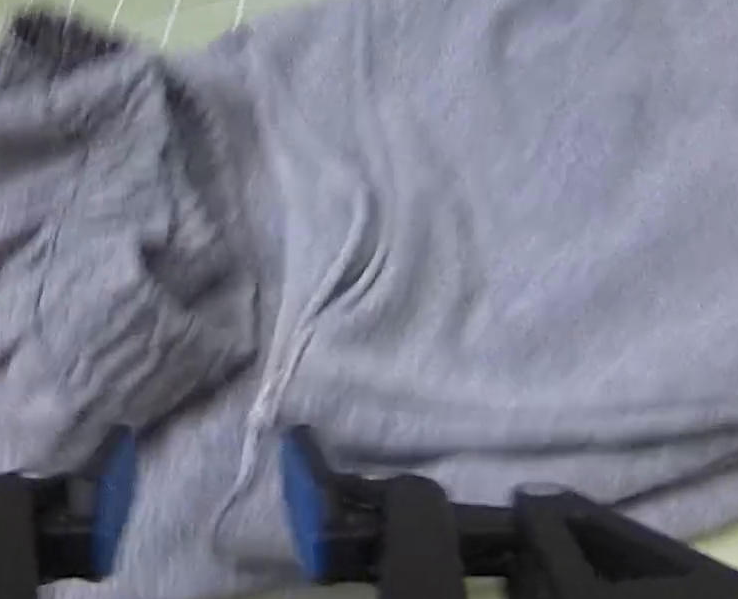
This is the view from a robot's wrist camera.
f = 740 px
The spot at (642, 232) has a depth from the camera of 20.3 centimeters.
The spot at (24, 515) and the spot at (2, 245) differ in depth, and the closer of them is the spot at (24, 515).
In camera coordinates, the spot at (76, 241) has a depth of 21.8 centimeters.
